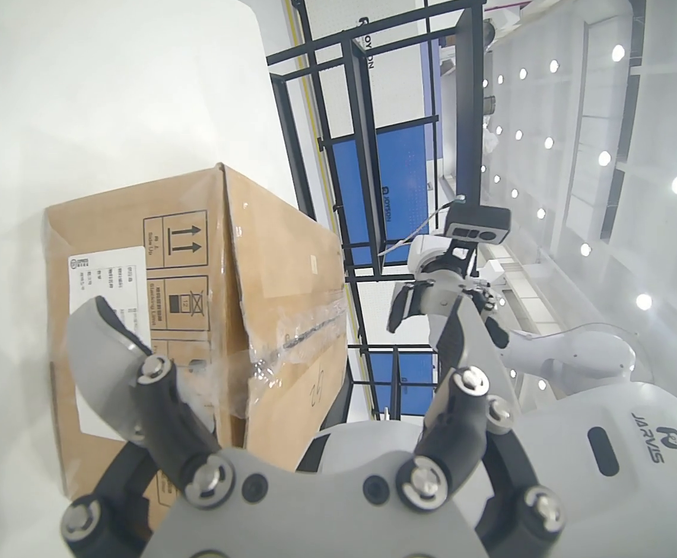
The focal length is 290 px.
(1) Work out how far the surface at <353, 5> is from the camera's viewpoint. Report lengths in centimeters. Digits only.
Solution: 236.8
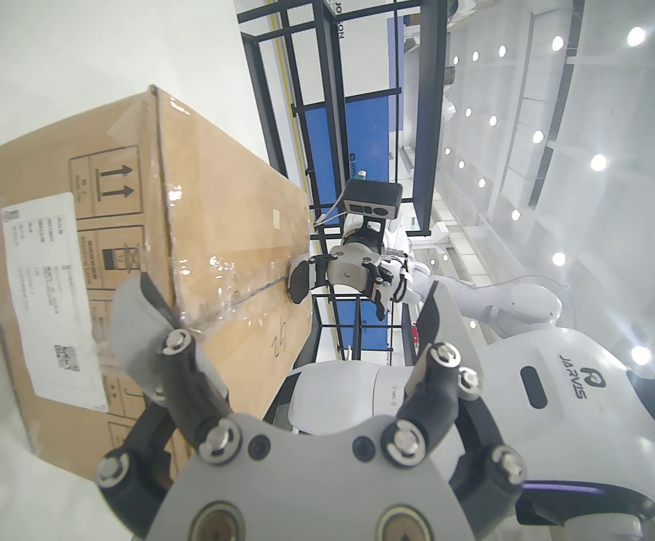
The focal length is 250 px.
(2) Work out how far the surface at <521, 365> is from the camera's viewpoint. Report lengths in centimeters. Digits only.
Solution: 38.7
